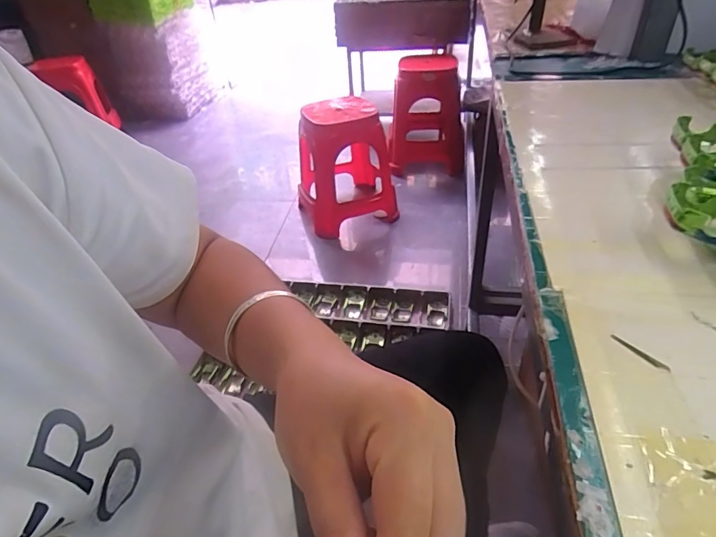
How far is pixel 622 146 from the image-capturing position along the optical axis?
55.2cm

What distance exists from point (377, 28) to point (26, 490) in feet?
7.536

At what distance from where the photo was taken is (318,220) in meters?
1.856

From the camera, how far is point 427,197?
202.0cm

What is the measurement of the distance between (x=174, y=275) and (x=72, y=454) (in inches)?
5.30

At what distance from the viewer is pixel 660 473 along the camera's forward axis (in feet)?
0.815

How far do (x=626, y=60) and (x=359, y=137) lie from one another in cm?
101.5

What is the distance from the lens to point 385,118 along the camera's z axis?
2.300 m

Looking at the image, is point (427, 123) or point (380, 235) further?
point (427, 123)

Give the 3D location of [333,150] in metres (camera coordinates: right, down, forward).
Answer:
(-0.096, -0.460, 1.774)

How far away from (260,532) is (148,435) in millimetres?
175

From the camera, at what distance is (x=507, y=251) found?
65.35 inches

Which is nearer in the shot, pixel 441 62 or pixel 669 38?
pixel 669 38

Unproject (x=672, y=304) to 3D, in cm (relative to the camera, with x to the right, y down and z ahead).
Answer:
(23.8, 2.7, 34.5)

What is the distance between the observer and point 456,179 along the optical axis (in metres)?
2.119

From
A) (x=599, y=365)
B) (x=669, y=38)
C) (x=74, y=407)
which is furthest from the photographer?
(x=669, y=38)

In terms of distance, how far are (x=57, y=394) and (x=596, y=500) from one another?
272 millimetres

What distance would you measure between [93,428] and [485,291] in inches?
44.17

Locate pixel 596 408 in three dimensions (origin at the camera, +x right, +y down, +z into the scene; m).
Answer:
(0.148, 0.087, 0.284)

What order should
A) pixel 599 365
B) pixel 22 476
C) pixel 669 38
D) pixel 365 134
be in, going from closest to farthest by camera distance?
1. pixel 22 476
2. pixel 599 365
3. pixel 669 38
4. pixel 365 134

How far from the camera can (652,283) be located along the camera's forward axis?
359 mm

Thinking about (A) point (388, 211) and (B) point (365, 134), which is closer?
(B) point (365, 134)

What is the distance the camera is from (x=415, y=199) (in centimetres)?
202.7
